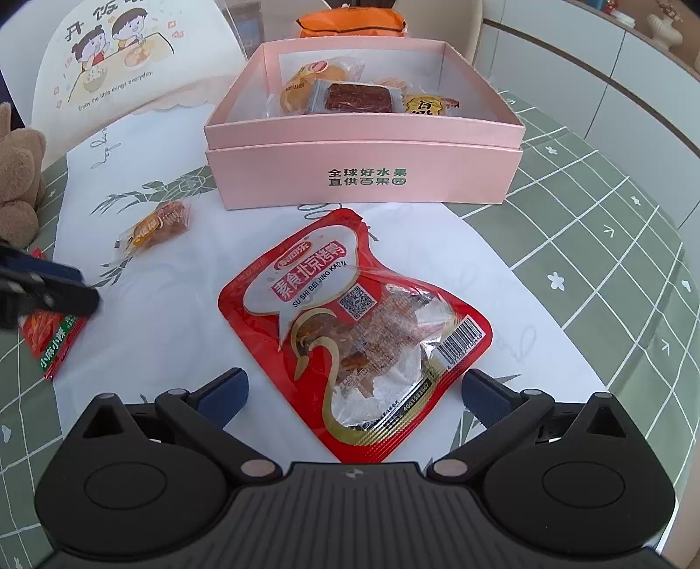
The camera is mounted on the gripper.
Give the depth of pixel 101,127 relative to the camera.
289mm
Tell me if pixel 515,340 is beyond 80mm from the camera. Return a boolean.
True
Check whether the distance from the camera to pixel 630,273 exceeds 300mm. Return a boolean.
False
How much farther off is pixel 476,49 than pixel 295,143?
617mm
Not the pixel distance, the real one: how far is pixel 385,158 from pixel 476,49?
1018mm
Need depth of pixel 385,158 from the camera.
183mm
What's the camera depth reading for pixel 246,172?
186mm
Now find how far pixel 515,340 is from pixel 101,127.
503mm
